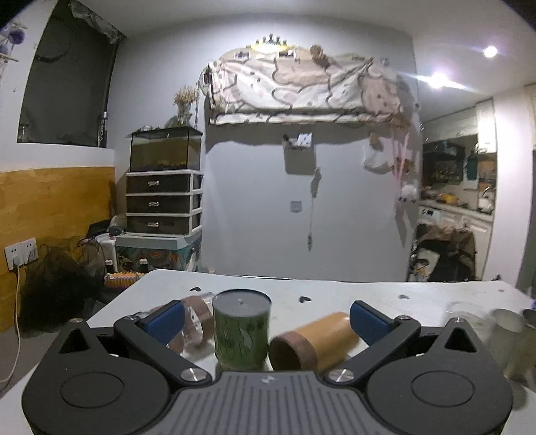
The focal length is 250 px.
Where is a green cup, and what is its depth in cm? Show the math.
Location: (242, 330)
Edges: (214, 330), (268, 330)
Size in pixels = 268 - 214 = 54 px
Real size ~ 6.5 cm
Depth = focal length * real size / size in pixels = 250 * 6.5 / 54 = 30.1 cm
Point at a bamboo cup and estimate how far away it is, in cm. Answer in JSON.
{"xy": [313, 341], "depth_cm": 28.8}
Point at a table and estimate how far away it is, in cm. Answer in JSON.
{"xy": [335, 291], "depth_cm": 57.7}
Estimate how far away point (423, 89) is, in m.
1.590
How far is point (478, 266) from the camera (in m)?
1.612
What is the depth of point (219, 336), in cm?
28.8
